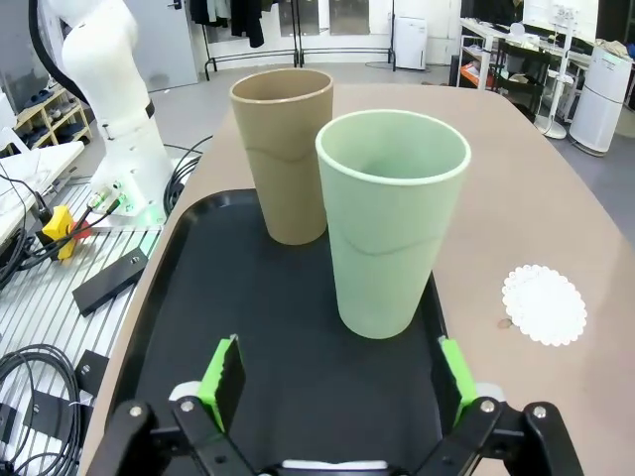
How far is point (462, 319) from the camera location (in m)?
0.291

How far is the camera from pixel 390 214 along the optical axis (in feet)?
0.569

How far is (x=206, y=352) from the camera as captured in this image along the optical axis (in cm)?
27.8

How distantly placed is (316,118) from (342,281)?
12.5cm

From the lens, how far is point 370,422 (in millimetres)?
231

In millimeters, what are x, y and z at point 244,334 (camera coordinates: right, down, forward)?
(-62, 72, 290)

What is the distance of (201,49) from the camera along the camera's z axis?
11.436 feet

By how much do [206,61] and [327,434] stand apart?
4323mm

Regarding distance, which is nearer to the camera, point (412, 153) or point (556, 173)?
point (412, 153)

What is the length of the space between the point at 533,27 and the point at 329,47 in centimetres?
223.3

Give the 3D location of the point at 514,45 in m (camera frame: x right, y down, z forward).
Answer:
(1.434, -1.495, 2.015)

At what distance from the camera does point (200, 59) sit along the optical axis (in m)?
3.522

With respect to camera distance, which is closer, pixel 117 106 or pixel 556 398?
pixel 556 398

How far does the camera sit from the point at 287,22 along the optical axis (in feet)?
10.992

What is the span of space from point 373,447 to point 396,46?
3947 mm

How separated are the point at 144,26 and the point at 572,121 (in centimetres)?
427.8

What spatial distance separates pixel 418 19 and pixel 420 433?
3994mm

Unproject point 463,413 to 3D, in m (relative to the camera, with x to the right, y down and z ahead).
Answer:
(0.044, 0.050, 0.094)

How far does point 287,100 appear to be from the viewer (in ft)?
0.790

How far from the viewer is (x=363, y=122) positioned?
218 mm

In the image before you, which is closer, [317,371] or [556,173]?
[317,371]

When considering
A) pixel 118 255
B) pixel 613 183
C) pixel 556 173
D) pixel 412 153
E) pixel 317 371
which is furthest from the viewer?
pixel 613 183

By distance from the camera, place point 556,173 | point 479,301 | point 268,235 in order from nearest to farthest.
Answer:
point 479,301 → point 268,235 → point 556,173
